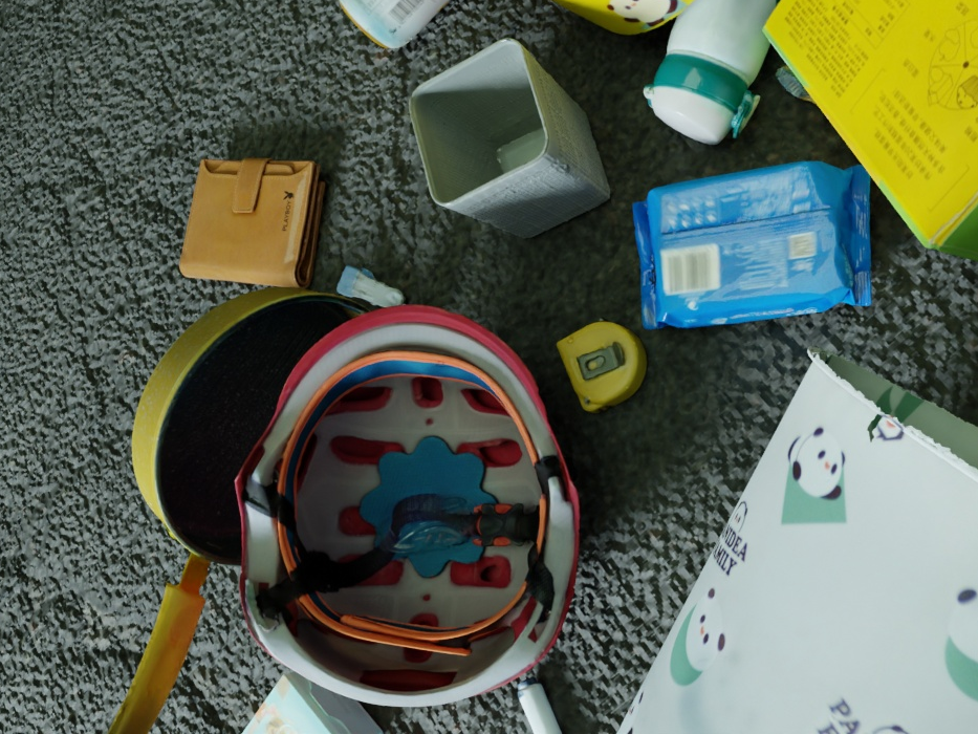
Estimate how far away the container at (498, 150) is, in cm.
66.3
